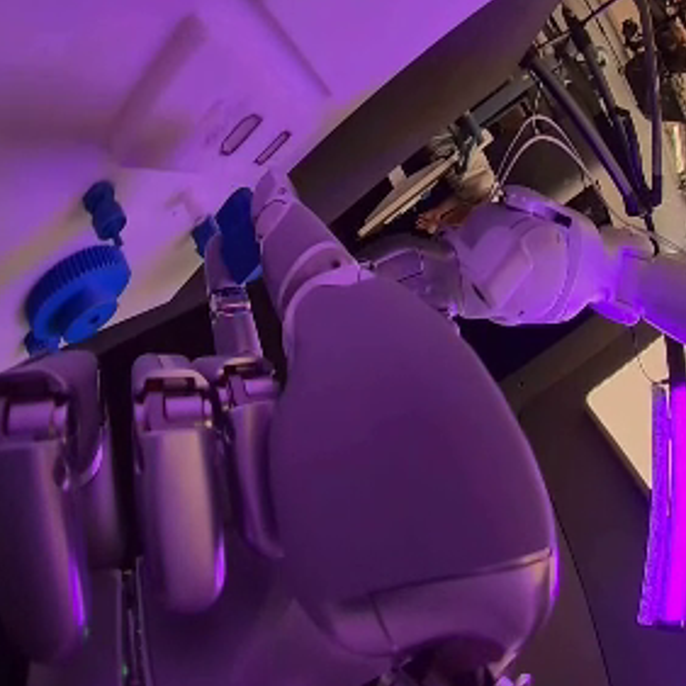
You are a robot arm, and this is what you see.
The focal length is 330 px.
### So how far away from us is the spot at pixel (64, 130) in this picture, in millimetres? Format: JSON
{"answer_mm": 68}

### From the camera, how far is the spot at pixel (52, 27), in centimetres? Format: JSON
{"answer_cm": 4.1}

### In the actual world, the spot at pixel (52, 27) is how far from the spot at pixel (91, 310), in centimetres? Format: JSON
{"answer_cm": 11.9}

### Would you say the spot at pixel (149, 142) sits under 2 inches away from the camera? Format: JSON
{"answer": false}

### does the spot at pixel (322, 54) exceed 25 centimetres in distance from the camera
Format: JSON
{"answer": false}

